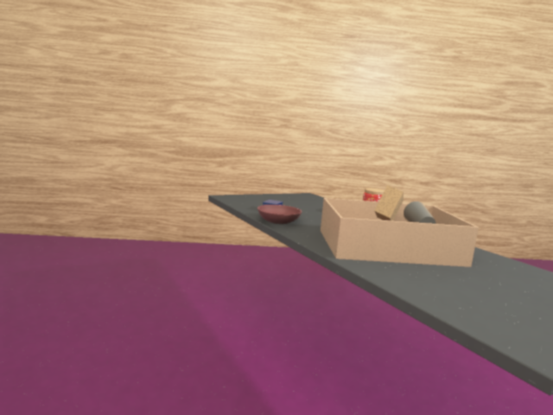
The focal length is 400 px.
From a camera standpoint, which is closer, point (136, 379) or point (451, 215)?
point (451, 215)

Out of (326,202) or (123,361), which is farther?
(123,361)

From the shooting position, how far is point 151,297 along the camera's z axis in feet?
8.37

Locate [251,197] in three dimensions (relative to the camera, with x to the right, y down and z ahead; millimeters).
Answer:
(-120, -49, 1959)

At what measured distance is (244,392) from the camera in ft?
5.69

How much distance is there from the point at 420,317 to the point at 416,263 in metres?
0.32

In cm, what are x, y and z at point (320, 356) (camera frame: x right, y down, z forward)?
(22.3, 76.3, 205.2)

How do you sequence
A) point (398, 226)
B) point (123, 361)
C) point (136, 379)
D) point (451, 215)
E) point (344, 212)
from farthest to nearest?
1. point (123, 361)
2. point (136, 379)
3. point (344, 212)
4. point (451, 215)
5. point (398, 226)

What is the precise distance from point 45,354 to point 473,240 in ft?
6.26

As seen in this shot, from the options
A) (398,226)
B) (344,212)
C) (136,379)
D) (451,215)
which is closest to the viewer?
(398,226)

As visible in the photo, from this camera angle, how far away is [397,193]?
4.036 ft

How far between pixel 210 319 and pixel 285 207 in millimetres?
1080

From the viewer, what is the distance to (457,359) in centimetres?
213.2

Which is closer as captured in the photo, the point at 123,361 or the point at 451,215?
the point at 451,215

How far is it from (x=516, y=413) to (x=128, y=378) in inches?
66.97

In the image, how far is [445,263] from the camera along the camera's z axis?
3.828 feet

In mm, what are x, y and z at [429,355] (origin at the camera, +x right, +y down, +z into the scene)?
(820, 792, 2143)

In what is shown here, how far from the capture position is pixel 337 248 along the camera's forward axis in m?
1.14

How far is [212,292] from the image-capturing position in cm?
270.0

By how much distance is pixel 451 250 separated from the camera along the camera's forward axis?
1.16 m

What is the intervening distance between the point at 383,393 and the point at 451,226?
102.1cm

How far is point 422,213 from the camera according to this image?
1.28 m

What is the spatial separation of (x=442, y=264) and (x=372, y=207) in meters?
0.34
